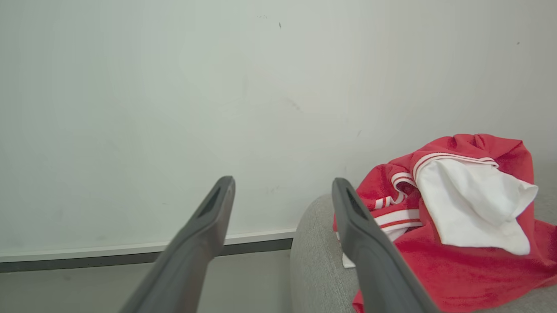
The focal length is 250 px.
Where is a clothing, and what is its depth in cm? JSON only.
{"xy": [468, 171], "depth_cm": 22.5}
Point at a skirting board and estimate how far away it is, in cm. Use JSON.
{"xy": [277, 234], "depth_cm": 70.9}
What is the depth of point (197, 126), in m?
0.56
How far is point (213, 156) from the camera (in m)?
0.60
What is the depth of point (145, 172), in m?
0.60
